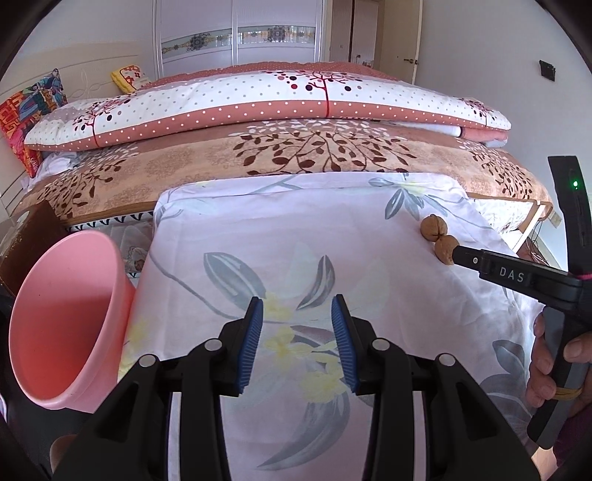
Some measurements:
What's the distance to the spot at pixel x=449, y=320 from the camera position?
~17.7 centimeters

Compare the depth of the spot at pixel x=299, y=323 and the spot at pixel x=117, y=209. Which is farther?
the spot at pixel x=117, y=209

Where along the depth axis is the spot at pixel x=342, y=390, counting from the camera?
~14.1 centimeters

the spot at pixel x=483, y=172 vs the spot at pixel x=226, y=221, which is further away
the spot at pixel x=483, y=172

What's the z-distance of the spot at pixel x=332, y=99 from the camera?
~46.2 centimeters

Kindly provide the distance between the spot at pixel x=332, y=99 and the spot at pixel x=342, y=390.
~55.8 centimeters

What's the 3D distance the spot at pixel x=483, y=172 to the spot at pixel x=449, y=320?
~49.8 centimeters

